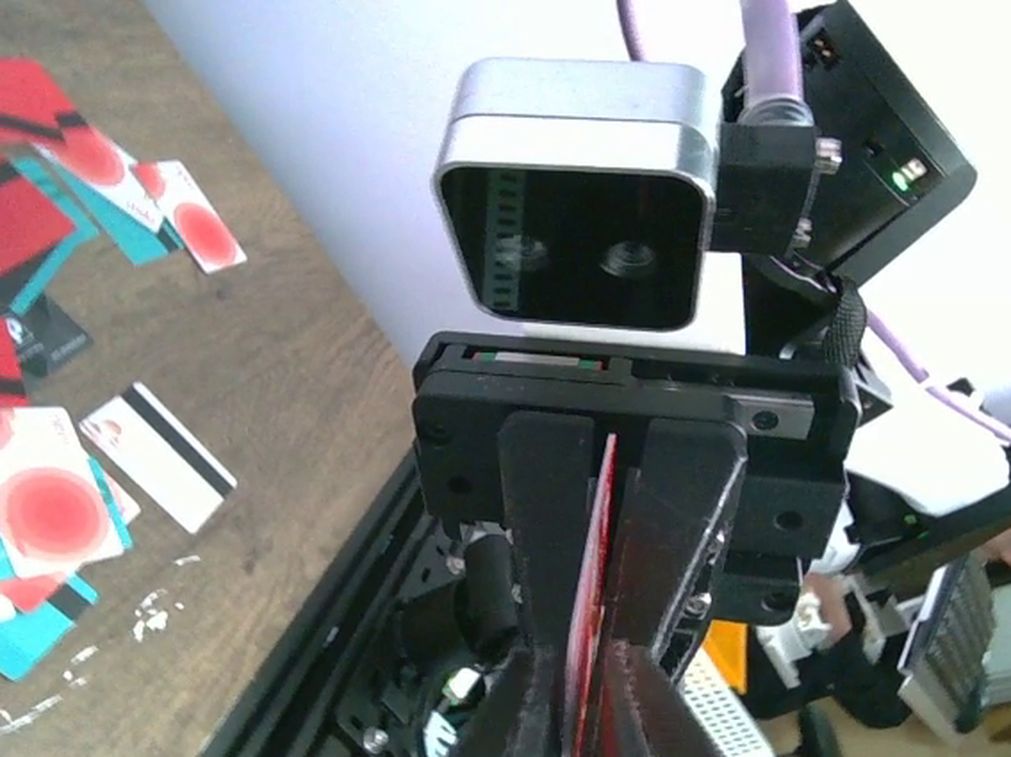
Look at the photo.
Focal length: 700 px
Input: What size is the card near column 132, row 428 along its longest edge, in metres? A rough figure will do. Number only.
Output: 0.09
